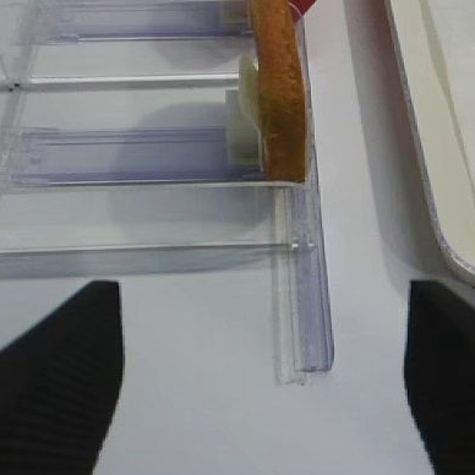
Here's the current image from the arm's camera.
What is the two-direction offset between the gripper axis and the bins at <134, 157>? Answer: Left 7.3 centimeters and down 4.1 centimeters
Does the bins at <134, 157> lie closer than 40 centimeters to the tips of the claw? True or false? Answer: True
